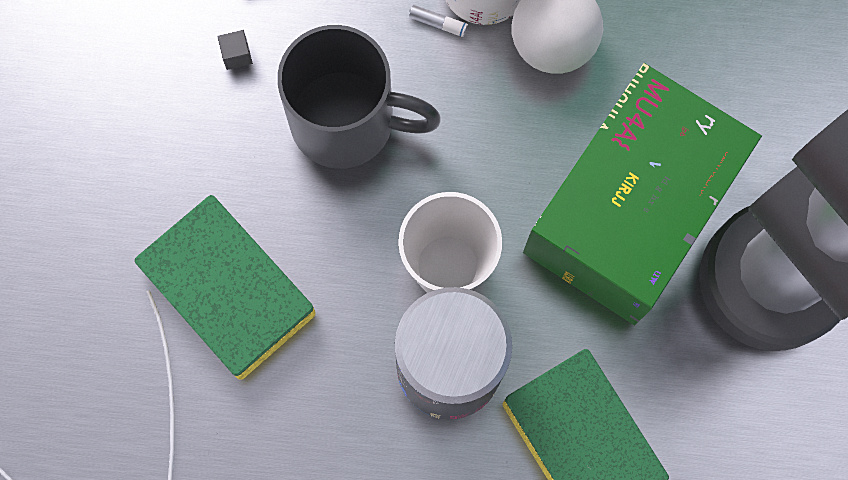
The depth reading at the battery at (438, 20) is 947 millimetres.
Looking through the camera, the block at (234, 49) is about 930 millimetres away.
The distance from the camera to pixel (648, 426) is 888 millimetres.
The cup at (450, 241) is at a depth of 914 millimetres.
